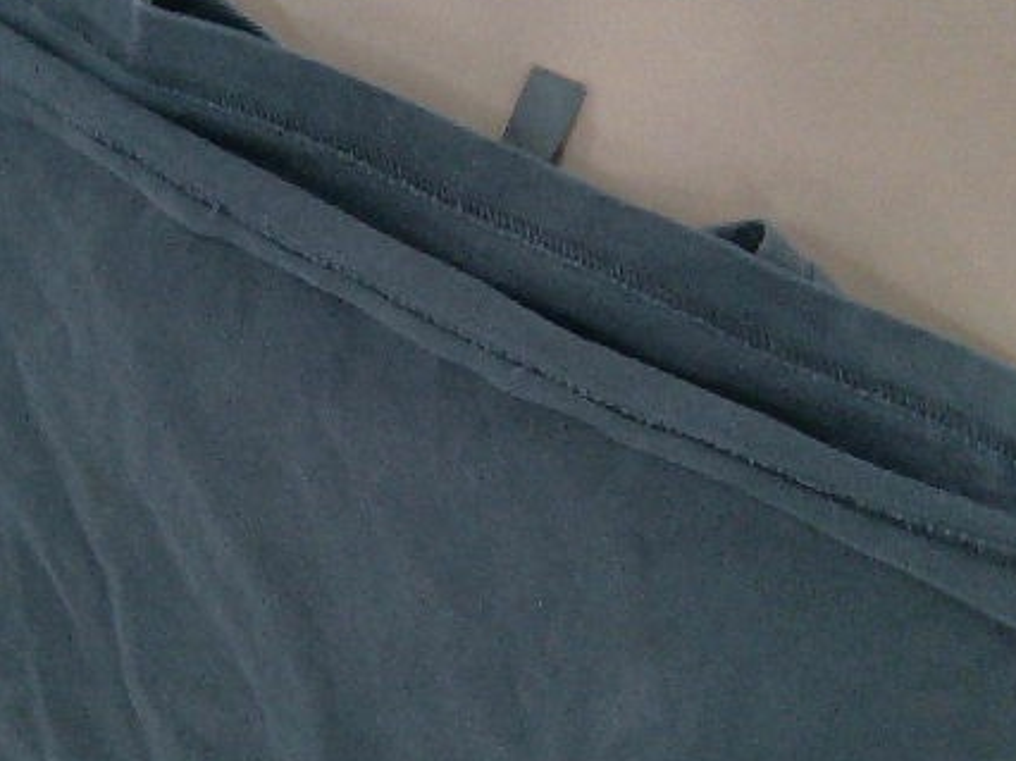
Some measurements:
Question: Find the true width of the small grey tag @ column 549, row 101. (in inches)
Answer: About 0.6 inches

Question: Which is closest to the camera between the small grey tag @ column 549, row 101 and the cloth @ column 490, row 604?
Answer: The small grey tag

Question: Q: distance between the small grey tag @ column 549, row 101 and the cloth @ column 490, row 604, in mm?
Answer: About 149 millimeters

